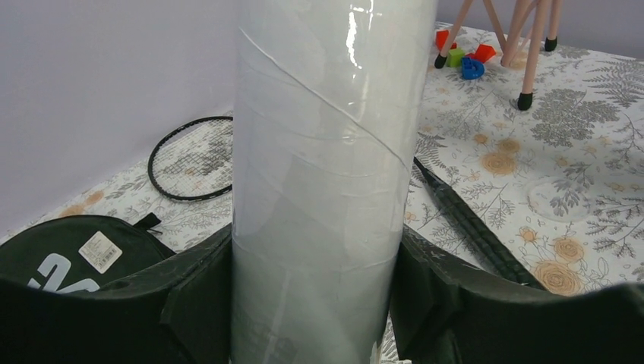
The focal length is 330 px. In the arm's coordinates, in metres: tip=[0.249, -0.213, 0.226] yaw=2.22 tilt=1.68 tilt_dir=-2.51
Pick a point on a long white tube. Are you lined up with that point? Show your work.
Long white tube: at (334, 53)
Going straight down, the gripper lands at: (318, 226)
Error right in the image ≈ 0.019 m
Error up in the image ≈ -0.015 m (measured parallel to the ground, though from here the point appears above the landing spot)
Image right, in the arm's axes = (cos(yaw), sin(yaw)) = (cos(2.22), sin(2.22)) = (-0.605, 0.797)
Image up, in the arm's axes = (-sin(yaw), cos(yaw)) = (-0.797, -0.605)
Move = error right · image right + error up · image up = 0.019 · (-0.605, 0.797) + (-0.015) · (-0.797, -0.605) = (0.000, 0.024) m
New position = tip + move = (0.249, -0.213) + (0.000, 0.024) = (0.249, -0.189) m
Length of the move = √(0.000² + 0.024²) = 0.024 m
Lined up (within 0.02 m)? 0.024 ≥ 0.02, so no
